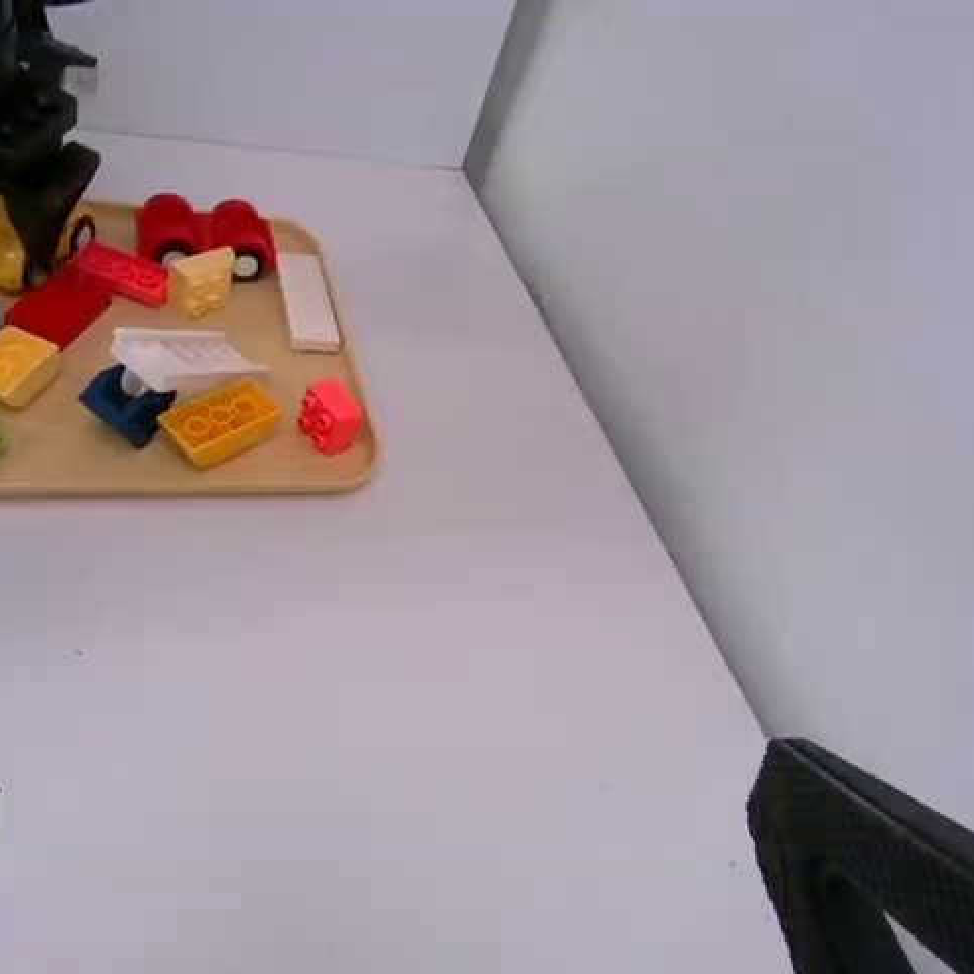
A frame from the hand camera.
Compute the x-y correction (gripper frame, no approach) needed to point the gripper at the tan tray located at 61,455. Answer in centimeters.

Left 17.0 centimeters, down 9.4 centimeters

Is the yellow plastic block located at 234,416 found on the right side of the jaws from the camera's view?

Nope

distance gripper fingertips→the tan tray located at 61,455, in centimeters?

Around 37.8 centimeters

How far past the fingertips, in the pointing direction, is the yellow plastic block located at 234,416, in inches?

Around 14.0 inches

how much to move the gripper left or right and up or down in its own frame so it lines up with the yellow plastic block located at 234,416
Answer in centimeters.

Left 8.1 centimeters, down 8.4 centimeters

